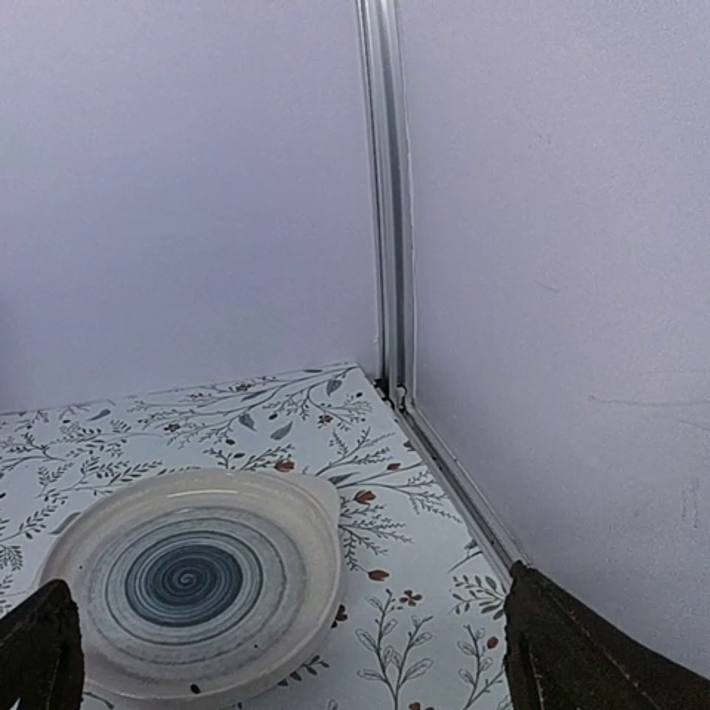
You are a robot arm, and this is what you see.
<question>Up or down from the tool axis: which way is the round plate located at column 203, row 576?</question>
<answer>Down</answer>
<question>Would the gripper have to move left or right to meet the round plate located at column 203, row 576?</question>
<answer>Left</answer>
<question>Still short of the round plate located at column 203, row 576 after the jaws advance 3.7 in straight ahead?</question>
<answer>Yep</answer>
